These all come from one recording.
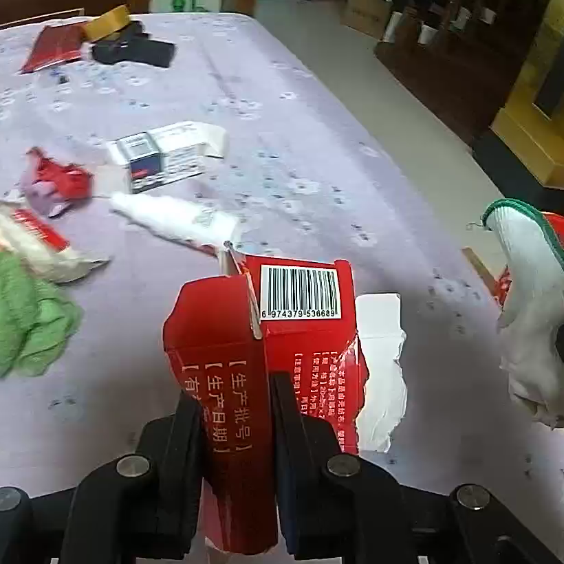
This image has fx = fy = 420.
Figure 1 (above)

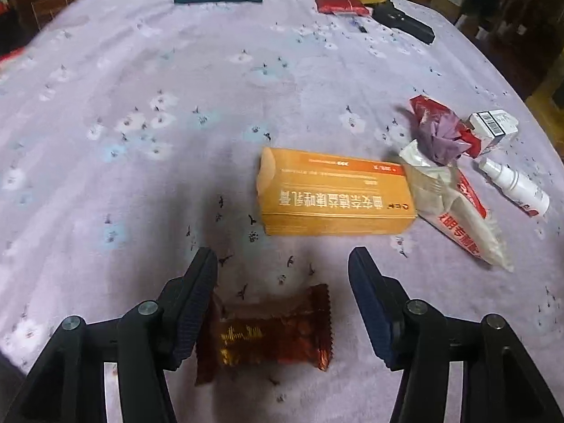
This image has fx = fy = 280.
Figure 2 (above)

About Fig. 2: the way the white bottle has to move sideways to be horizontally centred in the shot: left.
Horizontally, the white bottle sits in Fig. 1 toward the left.
